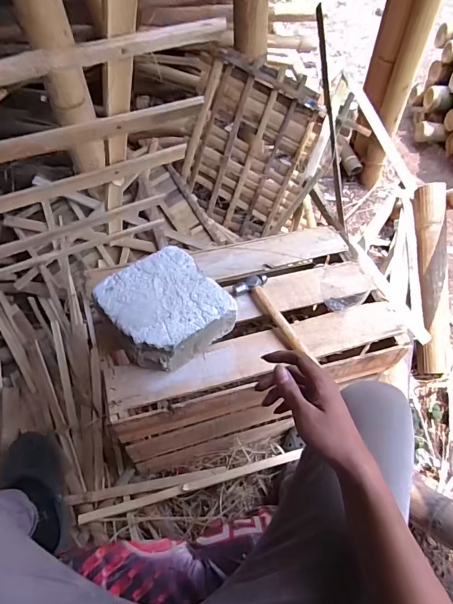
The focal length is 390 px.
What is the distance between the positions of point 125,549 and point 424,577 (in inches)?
17.37

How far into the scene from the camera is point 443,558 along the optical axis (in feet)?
2.62

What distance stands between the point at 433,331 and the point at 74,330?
966 mm

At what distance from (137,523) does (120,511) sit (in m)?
0.05

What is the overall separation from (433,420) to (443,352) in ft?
0.61

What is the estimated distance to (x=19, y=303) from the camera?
3.829 ft

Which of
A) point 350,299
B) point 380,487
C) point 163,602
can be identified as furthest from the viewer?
point 350,299

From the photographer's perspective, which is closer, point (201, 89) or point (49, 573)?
point (49, 573)

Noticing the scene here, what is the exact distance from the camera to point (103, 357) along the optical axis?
0.73m

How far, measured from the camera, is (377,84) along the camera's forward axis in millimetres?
1322

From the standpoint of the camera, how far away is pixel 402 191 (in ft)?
3.72

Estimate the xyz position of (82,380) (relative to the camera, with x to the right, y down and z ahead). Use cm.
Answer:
(-36.8, 20.5, 98.6)

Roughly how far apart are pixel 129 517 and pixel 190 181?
107.9 centimetres

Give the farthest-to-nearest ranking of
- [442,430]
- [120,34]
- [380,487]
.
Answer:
[442,430] → [380,487] → [120,34]

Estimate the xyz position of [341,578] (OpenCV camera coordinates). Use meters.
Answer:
(0.134, 0.321, 0.416)

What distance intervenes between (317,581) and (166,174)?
3.800ft

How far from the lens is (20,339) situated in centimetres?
108.9

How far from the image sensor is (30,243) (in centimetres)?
52.8

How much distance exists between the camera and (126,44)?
12.20 inches

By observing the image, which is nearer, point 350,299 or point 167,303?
point 167,303

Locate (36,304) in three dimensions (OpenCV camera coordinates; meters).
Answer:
(-0.548, 0.012, 1.143)

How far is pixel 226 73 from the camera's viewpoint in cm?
123.8

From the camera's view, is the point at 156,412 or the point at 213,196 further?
the point at 213,196
